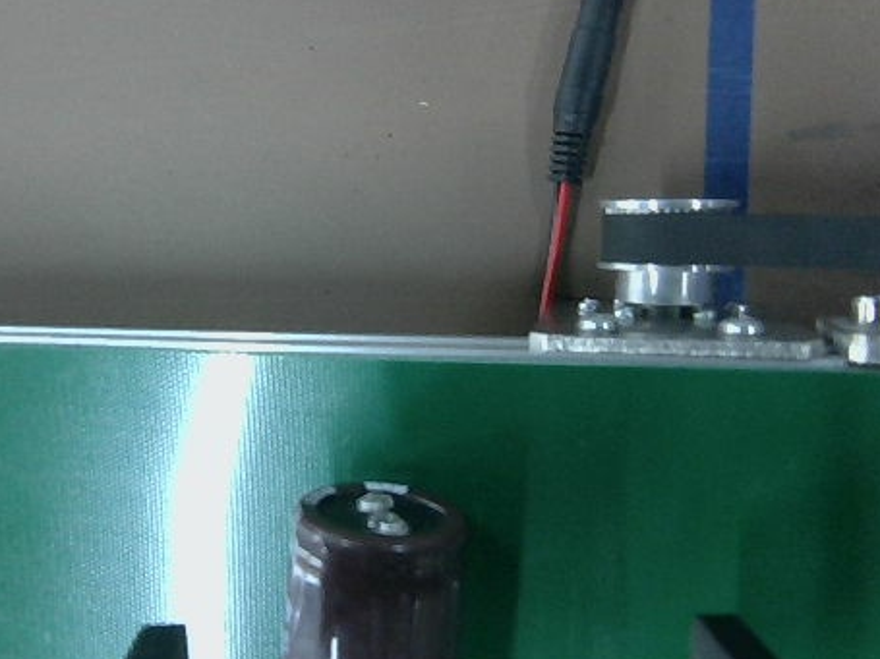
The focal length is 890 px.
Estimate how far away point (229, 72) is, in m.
0.240
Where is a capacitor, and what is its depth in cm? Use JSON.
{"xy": [378, 545], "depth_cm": 14.7}
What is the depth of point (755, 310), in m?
0.212
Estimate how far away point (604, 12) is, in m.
0.210
